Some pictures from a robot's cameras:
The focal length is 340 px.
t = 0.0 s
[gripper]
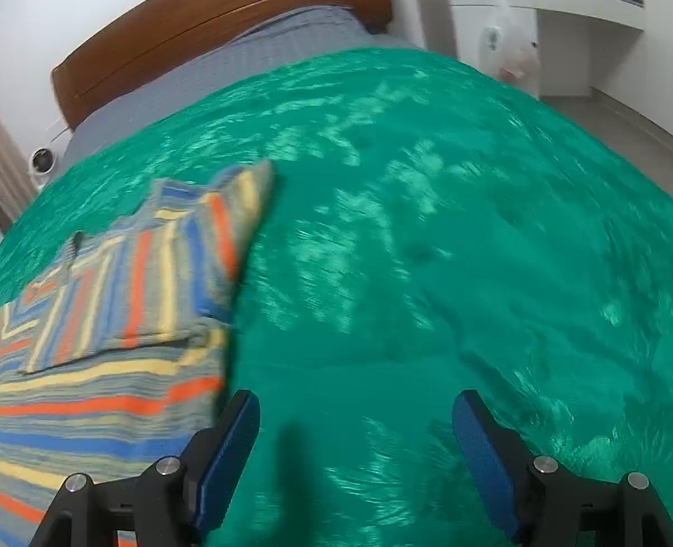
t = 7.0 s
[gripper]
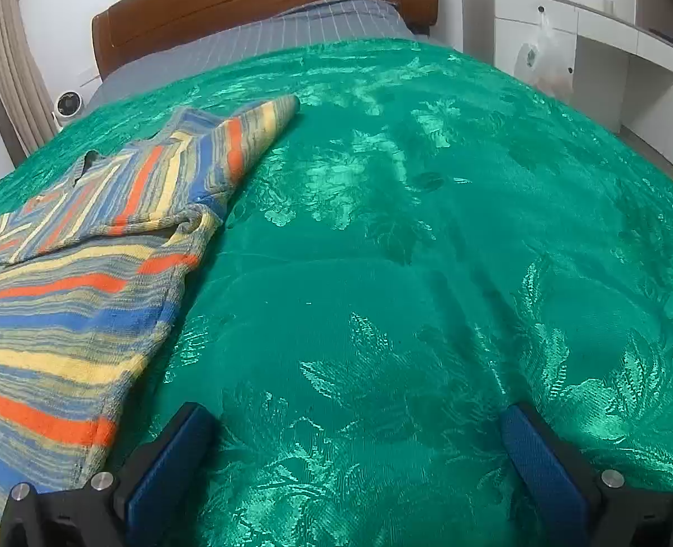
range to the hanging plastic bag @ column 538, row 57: 100.5 centimetres
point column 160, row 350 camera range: 11.7 centimetres
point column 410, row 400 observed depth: 9.0 centimetres
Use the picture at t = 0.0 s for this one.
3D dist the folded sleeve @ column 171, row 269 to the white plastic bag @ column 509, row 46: 148.0 centimetres
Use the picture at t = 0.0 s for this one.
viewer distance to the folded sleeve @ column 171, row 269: 22.9 centimetres
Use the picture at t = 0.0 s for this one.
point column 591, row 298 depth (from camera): 13.0 centimetres
